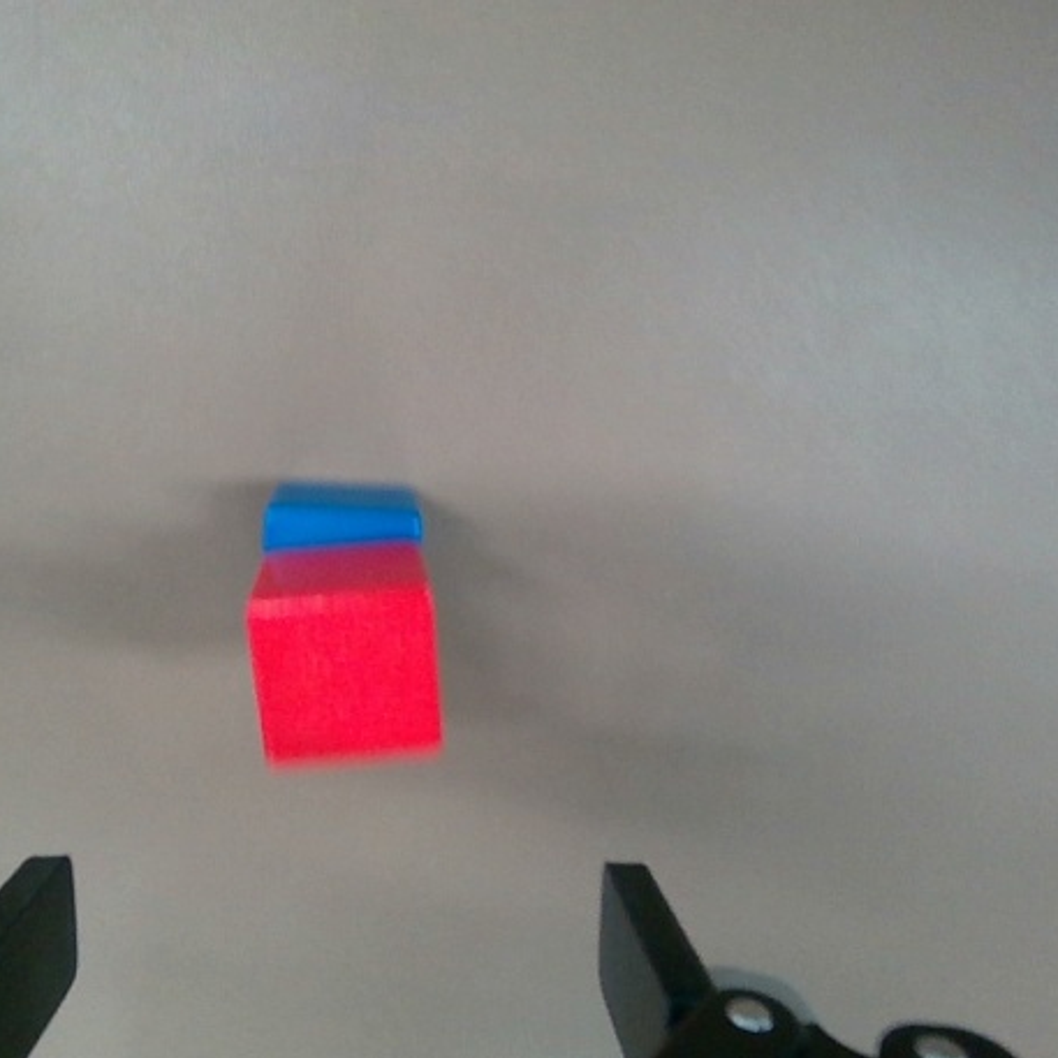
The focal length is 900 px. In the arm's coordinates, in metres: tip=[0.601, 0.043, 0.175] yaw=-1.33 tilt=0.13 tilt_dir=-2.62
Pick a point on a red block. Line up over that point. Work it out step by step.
Red block: pixel (341, 619)
Where the gripper would land: (351, 717)
Gap right in the image ≈ -0.002 m
Gap up in the image ≈ 0.027 m
Image right, in the arm's axes = (cos(yaw), sin(yaw)) = (cos(-1.33), sin(-1.33)) = (0.238, -0.971)
Image up, in the arm's axes = (-sin(yaw), cos(yaw)) = (0.971, 0.238)
Move = gap right × image right + gap up × image up = -0.002 × (0.238, -0.971) + 0.027 × (0.971, 0.238) = (0.026, 0.008) m
New position = tip + move = (0.601, 0.043) + (0.026, 0.008) = (0.627, 0.051) m
Length of the move = √(0.026² + 0.008²) = 0.027 m
Already lined up (within 0.02 m)? 0.027 ≥ 0.02, so no
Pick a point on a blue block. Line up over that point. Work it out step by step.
Blue block: pixel (311, 515)
Where the gripper would land: (351, 717)
Gap right in the image ≈ -0.012 m
Gap up in the image ≈ 0.044 m
Image right, in the arm's axes = (cos(yaw), sin(yaw)) = (cos(-1.33), sin(-1.33)) = (0.238, -0.971)
Image up, in the arm's axes = (-sin(yaw), cos(yaw)) = (0.971, 0.238)
Move = gap right × image right + gap up × image up = -0.012 × (0.238, -0.971) + 0.044 × (0.971, 0.238) = (0.040, 0.022) m
New position = tip + move = (0.601, 0.043) + (0.040, 0.022) = (0.641, 0.065) m
Length of the move = √(0.040² + 0.022²) = 0.046 m
Already lined up (within 0.02 m)? 0.046 ≥ 0.02, so no
